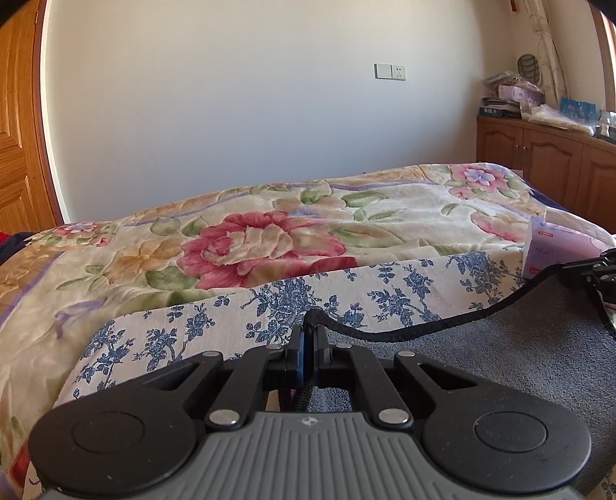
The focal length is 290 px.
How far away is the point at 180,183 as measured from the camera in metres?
1.336

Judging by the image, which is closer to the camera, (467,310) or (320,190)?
(467,310)

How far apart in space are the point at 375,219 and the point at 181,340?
40.1 centimetres

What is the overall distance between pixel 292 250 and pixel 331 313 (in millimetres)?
187

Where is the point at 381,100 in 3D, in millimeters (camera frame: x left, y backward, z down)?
(-365, -1283, -868)

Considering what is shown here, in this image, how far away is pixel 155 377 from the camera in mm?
72

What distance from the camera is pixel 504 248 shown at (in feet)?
1.101

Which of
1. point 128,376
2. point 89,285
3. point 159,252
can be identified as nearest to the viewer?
point 128,376

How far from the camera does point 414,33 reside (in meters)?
1.099

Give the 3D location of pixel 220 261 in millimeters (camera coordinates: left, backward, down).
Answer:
(138, -417, -8)

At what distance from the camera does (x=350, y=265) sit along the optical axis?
352mm

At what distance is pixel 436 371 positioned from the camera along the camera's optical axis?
0.082m

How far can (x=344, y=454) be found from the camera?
4.8 centimetres

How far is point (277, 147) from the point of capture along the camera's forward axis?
1337 millimetres

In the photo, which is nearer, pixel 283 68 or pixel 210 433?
pixel 210 433

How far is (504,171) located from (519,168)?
2.289 feet

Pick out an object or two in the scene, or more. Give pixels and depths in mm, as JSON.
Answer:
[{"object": "floral quilt", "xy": [269, 239], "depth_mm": 469}, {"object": "towel", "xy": [531, 358], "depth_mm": 168}, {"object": "blue-flowered white cloth", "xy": [238, 319], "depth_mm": 264}]

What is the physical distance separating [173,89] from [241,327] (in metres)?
1.403
